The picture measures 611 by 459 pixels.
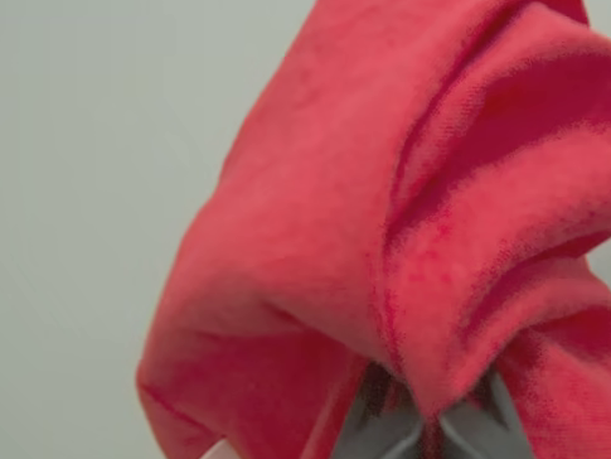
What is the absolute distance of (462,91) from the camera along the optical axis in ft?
0.301

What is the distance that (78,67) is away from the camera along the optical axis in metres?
0.520

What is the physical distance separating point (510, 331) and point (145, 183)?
497 mm

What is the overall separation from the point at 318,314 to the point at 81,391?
52.5cm

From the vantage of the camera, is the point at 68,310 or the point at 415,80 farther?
the point at 68,310

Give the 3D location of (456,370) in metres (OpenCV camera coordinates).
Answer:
(0.020, 0.019, 0.080)

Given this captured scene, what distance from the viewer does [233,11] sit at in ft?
1.852

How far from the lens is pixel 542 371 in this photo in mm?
92

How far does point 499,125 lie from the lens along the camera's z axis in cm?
9.6

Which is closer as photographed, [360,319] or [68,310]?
[360,319]

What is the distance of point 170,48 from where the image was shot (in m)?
0.547

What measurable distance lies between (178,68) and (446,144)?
492mm

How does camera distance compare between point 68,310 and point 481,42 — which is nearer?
point 481,42

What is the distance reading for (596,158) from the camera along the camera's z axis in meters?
0.097

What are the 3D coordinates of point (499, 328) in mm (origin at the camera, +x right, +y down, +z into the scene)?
(28, 14, 86)

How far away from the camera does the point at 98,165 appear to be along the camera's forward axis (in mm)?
537

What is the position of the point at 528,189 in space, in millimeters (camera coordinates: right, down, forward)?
(34, -6, 93)

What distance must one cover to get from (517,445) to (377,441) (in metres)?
0.017

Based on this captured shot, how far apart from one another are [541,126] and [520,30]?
0.051 feet

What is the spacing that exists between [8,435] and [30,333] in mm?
87

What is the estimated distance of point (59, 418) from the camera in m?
0.555
